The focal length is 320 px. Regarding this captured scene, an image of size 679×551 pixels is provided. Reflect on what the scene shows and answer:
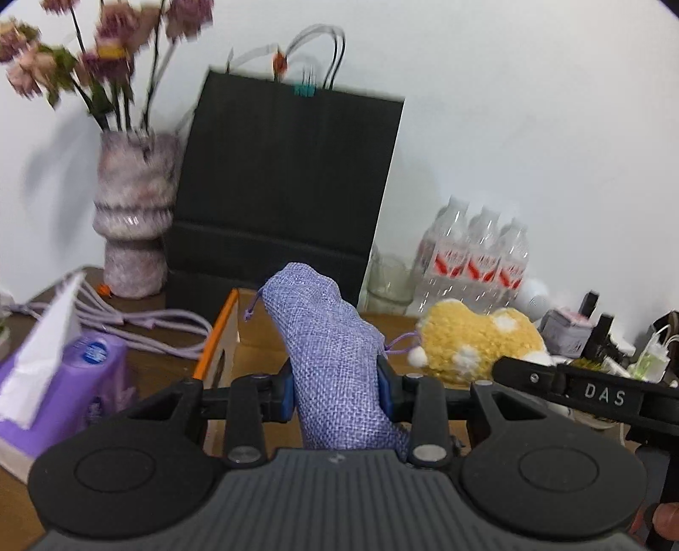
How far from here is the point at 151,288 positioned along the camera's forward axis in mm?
415

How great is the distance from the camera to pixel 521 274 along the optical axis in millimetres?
484

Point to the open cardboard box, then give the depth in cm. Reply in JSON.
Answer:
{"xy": [251, 339], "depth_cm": 37.1}

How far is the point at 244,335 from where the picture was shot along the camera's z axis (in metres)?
0.368

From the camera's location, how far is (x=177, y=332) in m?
0.354

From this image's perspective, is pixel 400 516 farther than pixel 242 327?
No

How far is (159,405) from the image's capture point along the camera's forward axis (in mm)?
78

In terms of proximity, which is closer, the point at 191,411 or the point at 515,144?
the point at 191,411

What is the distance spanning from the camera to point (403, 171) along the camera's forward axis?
18.50 inches

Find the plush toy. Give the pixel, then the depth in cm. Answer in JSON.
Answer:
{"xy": [475, 343], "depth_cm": 19.4}

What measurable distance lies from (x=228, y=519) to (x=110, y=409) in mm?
222

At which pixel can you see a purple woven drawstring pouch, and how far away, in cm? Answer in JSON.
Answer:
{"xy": [331, 360], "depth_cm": 11.7}

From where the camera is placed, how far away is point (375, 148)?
347 millimetres

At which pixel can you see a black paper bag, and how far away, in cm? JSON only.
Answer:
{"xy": [280, 191], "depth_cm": 36.3}

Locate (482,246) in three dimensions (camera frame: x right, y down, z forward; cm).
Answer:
(23.3, -6.2, 47.5)

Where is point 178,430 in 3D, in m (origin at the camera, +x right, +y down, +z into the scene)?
(-0.040, 0.036, 0.066)

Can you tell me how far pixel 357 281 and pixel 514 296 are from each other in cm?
30.8

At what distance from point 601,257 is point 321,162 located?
0.668m

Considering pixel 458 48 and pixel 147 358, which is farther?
pixel 458 48

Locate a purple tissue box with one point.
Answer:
(64, 382)

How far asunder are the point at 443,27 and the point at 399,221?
356mm

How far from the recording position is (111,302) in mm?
371
